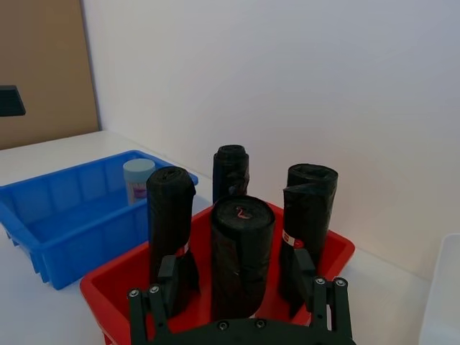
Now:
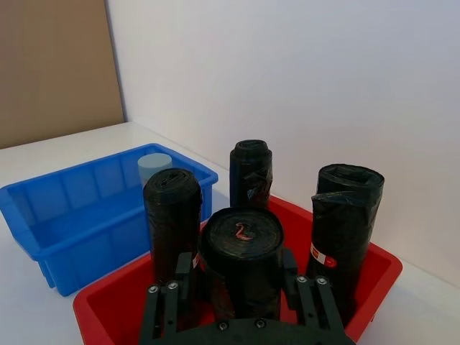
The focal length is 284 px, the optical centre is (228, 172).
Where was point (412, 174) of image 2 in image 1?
[362, 174]
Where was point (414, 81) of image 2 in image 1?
[361, 99]
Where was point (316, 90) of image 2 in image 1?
[284, 104]
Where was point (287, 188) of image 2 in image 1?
[259, 190]
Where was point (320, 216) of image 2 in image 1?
[289, 205]
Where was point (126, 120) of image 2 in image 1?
[101, 128]
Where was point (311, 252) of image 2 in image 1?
[283, 237]
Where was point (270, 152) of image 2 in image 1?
[247, 155]
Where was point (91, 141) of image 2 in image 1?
[67, 148]
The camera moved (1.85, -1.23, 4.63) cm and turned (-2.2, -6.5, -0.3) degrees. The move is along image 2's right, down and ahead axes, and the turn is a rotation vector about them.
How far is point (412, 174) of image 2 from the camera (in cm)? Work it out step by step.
Same point in image 1: (362, 174)
Lens distortion: small
Without the rotation = (362, 174) rotated by (2.2, 6.5, 0.3) degrees = (404, 164)
Shift in y = 164 - 174 = -10 px
Pixels from centre = 164 - 172 = -8 px
Depth = (focal length × move down - pixels from centre × move ahead) / shift = (284 × (-1.23) - (-8) × 4.63) / (-10) = (-349.32 - (-37.04)) / (-10) = -312.28 / (-10) = 31.2 cm
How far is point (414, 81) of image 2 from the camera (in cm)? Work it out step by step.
Same point in image 1: (361, 99)
Lens distortion: small
Without the rotation = (361, 99) rotated by (2.2, 6.5, 0.3) degrees = (405, 83)
Shift in x = 405 - 414 = -9 px, too small to triangulate
Depth by eye ≈ 28.9 cm
